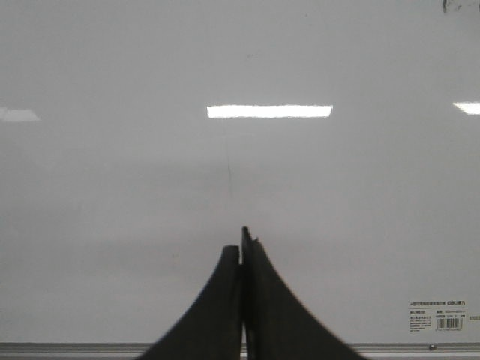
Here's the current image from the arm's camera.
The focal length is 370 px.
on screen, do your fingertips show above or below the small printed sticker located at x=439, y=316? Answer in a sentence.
The fingertips appear above the small printed sticker located at x=439, y=316 in the picture.
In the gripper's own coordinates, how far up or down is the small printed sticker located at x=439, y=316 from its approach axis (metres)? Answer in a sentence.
The up/down offset of the small printed sticker located at x=439, y=316 from the tool axis, in the gripper frame, is 0.168 m down.
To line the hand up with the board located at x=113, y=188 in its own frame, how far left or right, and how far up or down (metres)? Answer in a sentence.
The in-plane displacement from the gripper axis to the board located at x=113, y=188 amounts to 0.112 m left and 0.056 m down.
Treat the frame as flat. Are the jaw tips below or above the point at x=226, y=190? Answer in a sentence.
In the frame, the jaw tips are below the point at x=226, y=190.
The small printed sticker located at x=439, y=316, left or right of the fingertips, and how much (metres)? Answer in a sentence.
Measured sideways from the fingers, the position of the small printed sticker located at x=439, y=316 is 0.176 m right.
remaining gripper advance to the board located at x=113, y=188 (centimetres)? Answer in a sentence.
The approach depth from the fingertips to the board located at x=113, y=188 is about 19.8 cm.
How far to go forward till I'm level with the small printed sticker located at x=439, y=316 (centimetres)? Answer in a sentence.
Along the gripper's pointing direction, the small printed sticker located at x=439, y=316 lies ahead of the fingertips by 17.1 cm.
